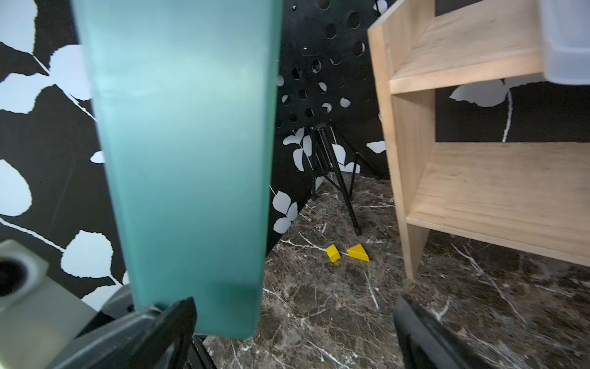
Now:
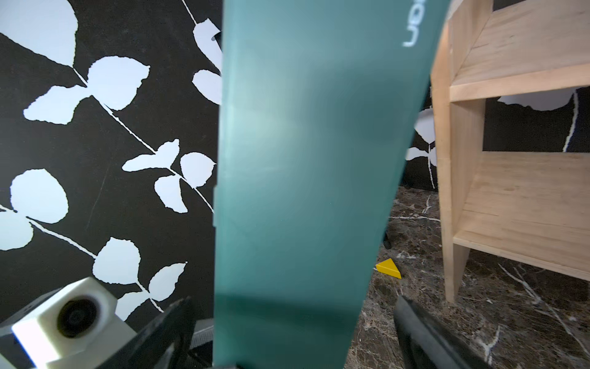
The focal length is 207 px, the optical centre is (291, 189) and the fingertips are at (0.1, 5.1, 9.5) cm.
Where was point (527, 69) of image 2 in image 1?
[444, 67]
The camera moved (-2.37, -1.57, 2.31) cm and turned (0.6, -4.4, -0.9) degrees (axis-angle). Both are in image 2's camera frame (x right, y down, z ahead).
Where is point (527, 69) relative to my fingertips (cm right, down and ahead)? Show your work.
In image 1: (444, 67)
Lens distortion: small
Without the rotation = (444, 67) rotated by (-0.6, 4.4, 0.9) degrees = (471, 65)
Parallax in x = 471 - 527 = -56 px
Pixels from centre = 471 - 291 = 180 px
Depth = (focal length × move right - pixels from centre × move ahead) / parallax = (207 × (-2.37) - 180 × 2.31) / (-56) = (-490.59 - 415.8) / (-56) = -906.39 / (-56) = 16.2 cm
Right of the camera ≈ 18.5 cm
Down from the camera ≈ -8.8 cm
Offset = (right, down, depth) - fingertips = (18.5, -8.8, 16.2) - (0.1, 5.1, 9.5) = (18.4, -13.9, 6.7) cm
Would closing now pinch that exact spot? no
